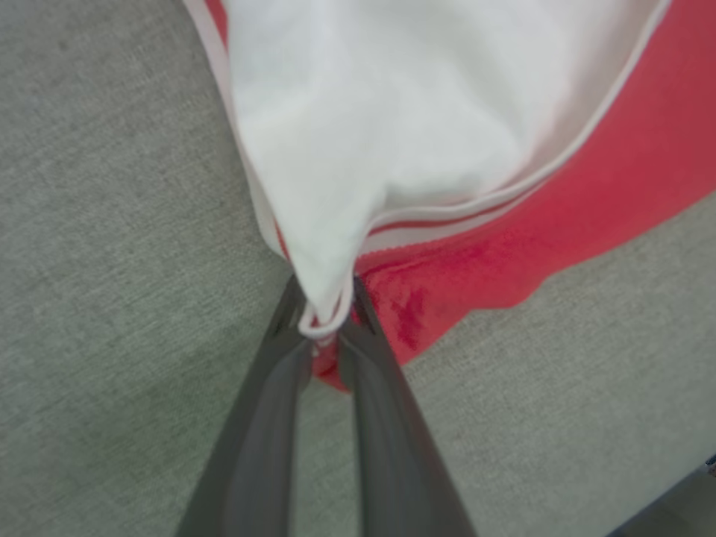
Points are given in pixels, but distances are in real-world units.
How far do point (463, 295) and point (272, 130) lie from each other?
0.227 ft

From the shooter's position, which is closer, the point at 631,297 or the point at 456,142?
the point at 456,142

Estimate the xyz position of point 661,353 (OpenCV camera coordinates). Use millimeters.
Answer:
(105, 29, 137)

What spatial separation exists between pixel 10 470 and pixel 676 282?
0.703 feet

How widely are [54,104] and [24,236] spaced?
0.03m

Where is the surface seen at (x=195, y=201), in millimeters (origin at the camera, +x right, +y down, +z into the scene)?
(-42, -17, 89)

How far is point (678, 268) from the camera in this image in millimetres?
130

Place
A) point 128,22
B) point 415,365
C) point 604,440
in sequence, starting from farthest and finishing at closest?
1. point 604,440
2. point 415,365
3. point 128,22

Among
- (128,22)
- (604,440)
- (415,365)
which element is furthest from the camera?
(604,440)

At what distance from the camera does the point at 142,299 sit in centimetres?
9.0

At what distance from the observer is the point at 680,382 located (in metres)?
0.14

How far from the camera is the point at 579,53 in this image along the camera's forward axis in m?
0.10

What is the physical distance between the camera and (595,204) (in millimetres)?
115

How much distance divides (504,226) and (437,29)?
0.06 m

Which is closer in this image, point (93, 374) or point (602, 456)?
point (93, 374)

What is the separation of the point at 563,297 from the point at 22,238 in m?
0.15

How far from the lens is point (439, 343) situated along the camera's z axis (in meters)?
0.11

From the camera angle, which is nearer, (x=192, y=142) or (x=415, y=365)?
(x=192, y=142)

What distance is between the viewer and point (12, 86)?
7.5cm

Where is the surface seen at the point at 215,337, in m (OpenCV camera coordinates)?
(-0.039, 0.019, 0.096)

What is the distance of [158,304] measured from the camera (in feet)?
0.30

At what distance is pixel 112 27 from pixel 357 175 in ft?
0.23

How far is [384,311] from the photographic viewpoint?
0.10m
